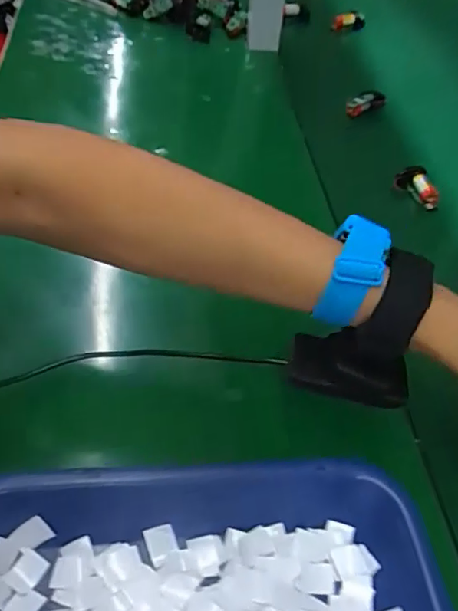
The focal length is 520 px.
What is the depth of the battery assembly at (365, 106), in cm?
63.3
